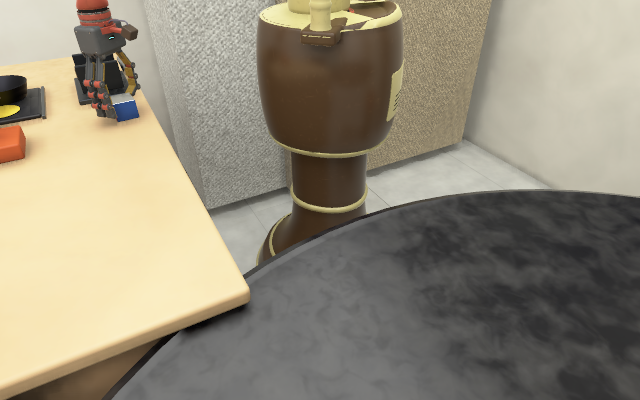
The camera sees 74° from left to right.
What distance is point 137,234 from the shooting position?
2.153 feet

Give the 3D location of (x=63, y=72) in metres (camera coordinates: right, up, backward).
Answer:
(-0.766, 0.381, -1.261)

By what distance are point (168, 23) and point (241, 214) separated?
0.876 meters

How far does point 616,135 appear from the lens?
182.0 cm

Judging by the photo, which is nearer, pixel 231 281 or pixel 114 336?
pixel 114 336

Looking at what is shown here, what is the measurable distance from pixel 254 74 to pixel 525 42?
4.424 ft

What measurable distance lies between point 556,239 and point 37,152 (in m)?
0.999

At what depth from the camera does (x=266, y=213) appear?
2009 millimetres

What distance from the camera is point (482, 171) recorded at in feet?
7.567

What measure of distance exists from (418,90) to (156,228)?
1716 millimetres

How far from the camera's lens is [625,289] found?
60.9cm

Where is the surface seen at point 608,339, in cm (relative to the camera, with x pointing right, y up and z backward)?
(36.9, -17.9, -54.1)

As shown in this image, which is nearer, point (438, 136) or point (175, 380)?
point (175, 380)

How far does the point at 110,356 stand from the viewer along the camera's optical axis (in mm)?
508

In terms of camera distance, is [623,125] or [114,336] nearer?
[114,336]

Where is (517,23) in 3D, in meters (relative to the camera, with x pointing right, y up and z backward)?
(0.972, 0.869, -2.079)

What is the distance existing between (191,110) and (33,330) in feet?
4.159

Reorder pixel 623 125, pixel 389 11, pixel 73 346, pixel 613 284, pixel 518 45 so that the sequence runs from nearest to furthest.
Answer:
pixel 73 346, pixel 613 284, pixel 389 11, pixel 623 125, pixel 518 45

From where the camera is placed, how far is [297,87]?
102.6 centimetres

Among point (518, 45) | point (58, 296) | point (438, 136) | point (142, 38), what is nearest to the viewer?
point (58, 296)

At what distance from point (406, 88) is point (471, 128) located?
701 mm

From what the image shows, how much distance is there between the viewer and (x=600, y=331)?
0.551 m

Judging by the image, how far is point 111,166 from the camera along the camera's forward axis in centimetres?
82.2
